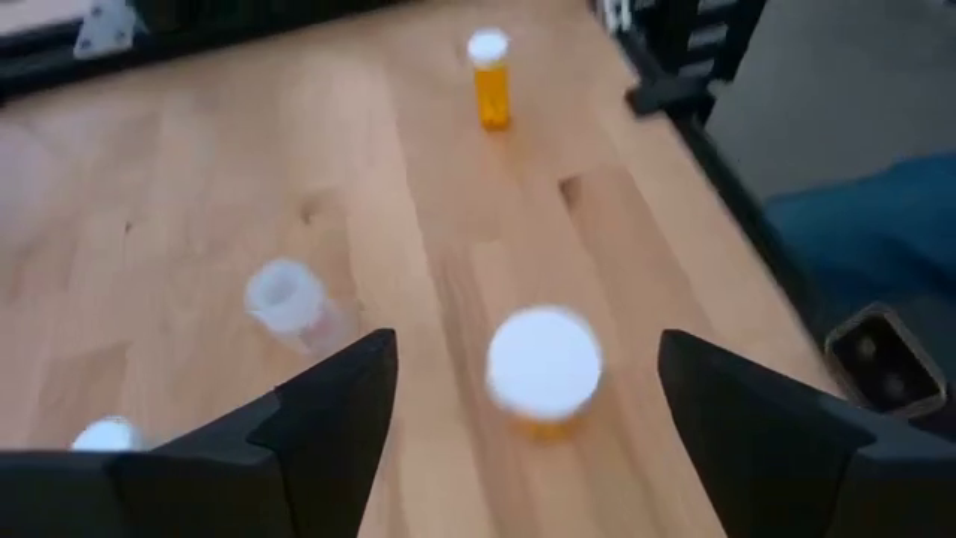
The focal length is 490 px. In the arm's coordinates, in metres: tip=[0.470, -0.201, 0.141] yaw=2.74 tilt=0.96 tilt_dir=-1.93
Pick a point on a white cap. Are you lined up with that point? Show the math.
White cap: pixel (545, 375)
Where the gripper would land, going straight down: (525, 486)
Gap right in the picture: about 0.010 m
Gap up in the picture: about 0.026 m
Picture right, in the arm's axes = (cos(yaw), sin(yaw)) = (cos(2.74), sin(2.74)) = (-0.920, 0.391)
Picture up, in the arm's axes = (-sin(yaw), cos(yaw)) = (-0.391, -0.920)
Move = gap right * picture right + gap up * picture up = 0.010 * (-0.920, 0.391) + 0.026 * (-0.391, -0.920) = (-0.019, -0.020) m
New position = tip + move = (0.470, -0.201) + (-0.019, -0.020) = (0.451, -0.221) m
Length of the move = sqrt((-0.019)^2 + (-0.020)^2) = 0.028 m
Lined up (within 0.02 m)? 0.028 >= 0.02, so no
